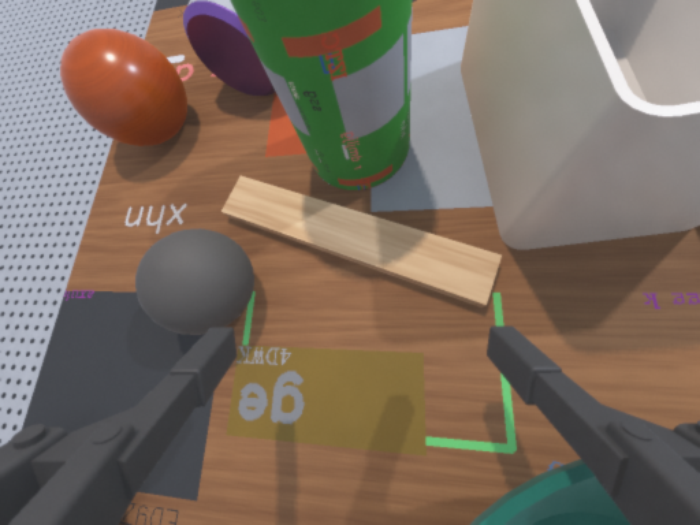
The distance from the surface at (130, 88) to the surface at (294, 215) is 12.6 centimeters.
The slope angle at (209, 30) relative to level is 90°.
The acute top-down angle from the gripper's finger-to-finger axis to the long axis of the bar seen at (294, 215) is 23°.
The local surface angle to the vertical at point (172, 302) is 54°.
